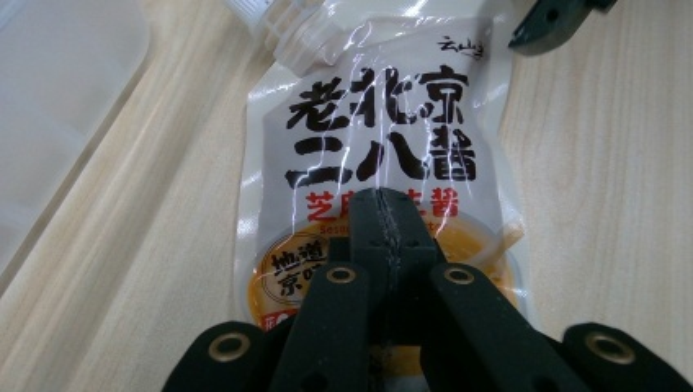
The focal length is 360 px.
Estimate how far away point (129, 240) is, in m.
0.11
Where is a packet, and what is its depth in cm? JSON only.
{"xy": [383, 120], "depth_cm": 10.8}
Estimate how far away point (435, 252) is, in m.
0.07
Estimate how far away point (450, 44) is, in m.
0.11
